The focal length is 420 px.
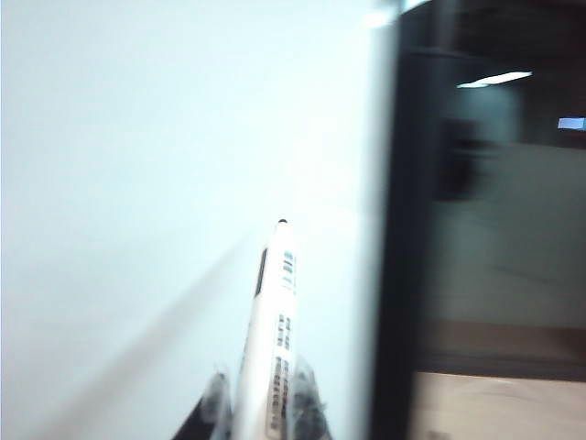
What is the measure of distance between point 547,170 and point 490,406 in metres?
1.268

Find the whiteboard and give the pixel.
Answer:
(138, 183)

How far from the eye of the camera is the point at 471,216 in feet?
7.407

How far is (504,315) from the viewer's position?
7.598 ft

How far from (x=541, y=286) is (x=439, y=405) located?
0.983m

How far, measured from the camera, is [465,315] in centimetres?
227.6

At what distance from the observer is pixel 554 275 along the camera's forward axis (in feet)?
7.677

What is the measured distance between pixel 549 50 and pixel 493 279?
1.414 m

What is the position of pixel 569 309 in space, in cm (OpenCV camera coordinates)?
(152.8, 51.0, 235.0)

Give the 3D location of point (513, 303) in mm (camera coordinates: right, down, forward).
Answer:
(1195, 473, 2328)

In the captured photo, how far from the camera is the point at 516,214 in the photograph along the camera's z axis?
2.286 meters

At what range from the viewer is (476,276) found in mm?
2302

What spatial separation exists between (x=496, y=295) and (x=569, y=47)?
1.567m

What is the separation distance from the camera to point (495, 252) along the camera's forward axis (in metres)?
2.306

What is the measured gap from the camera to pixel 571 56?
251.3cm

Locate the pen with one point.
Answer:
(276, 312)
